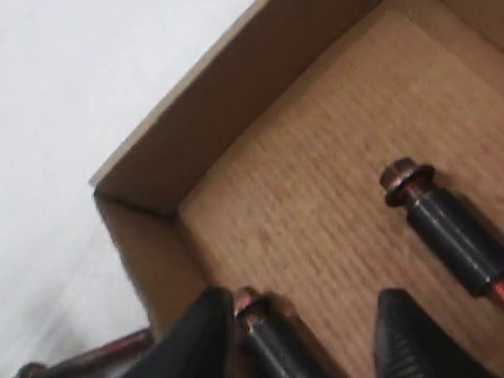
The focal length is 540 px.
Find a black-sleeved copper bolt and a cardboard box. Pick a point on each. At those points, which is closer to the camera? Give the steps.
Black-sleeved copper bolt: at (476, 258), depth ≈ 18.0 cm
Cardboard box: at (368, 60), depth ≈ 23.5 cm
Depths: 18.0 < 23.5
Closer: black-sleeved copper bolt
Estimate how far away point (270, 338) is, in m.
0.203
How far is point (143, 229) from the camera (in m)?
0.231
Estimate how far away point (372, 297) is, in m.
0.208
